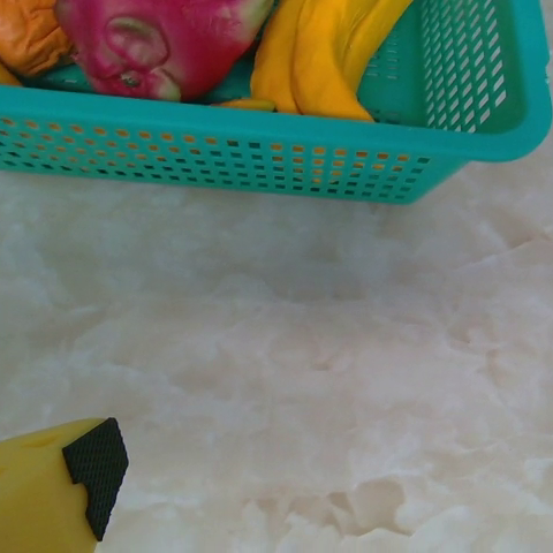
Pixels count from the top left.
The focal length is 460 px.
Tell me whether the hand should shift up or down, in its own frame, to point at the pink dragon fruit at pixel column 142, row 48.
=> up
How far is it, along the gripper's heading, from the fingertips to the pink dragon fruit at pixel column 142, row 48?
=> 19.2 centimetres
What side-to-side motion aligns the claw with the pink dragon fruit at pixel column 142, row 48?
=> left: 10.7 centimetres
